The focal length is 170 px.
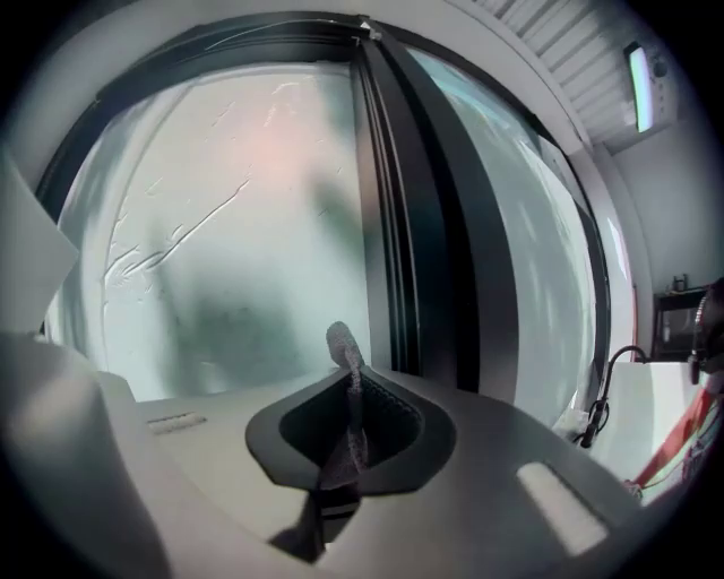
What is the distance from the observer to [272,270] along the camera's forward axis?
0.550 feet

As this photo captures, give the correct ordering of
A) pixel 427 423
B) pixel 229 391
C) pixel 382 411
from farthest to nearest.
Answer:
pixel 229 391 → pixel 382 411 → pixel 427 423

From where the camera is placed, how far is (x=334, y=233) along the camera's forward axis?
19.0 cm

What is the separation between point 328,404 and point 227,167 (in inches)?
11.14

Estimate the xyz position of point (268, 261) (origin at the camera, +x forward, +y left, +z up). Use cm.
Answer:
(16.8, 9.8, 2.5)

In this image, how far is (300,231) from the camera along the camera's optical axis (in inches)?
7.11

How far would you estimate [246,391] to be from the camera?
0.14 m

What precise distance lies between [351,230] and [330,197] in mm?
50

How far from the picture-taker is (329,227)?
0.19 meters

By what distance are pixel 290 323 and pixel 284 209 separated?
129 mm

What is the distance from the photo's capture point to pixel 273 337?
160mm

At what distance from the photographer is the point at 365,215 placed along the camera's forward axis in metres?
0.19

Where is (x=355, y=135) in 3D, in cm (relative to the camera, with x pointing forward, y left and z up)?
(21.4, 0.8, 23.3)

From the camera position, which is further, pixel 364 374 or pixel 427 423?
pixel 364 374

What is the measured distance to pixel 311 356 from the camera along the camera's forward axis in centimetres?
16.7

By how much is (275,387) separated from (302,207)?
201 mm

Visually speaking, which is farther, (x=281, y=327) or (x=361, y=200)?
(x=361, y=200)
